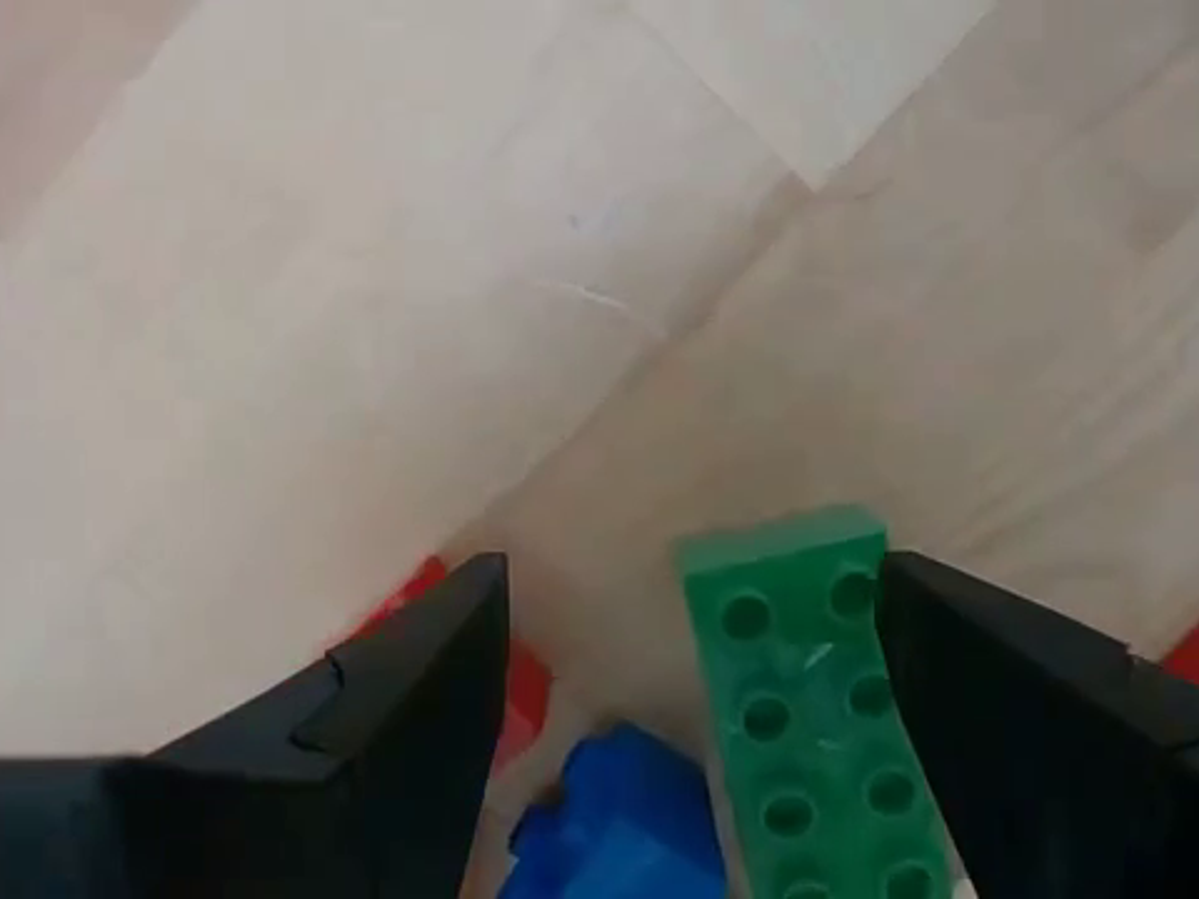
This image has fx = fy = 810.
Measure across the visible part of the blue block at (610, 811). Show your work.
Actual size: about 3.3 cm
Endpoints: (528, 811), (710, 811)
Size in pixels = 710 - 528 = 182 px
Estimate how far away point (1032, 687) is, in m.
0.070
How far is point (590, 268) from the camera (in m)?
0.136
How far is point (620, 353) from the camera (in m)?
0.138
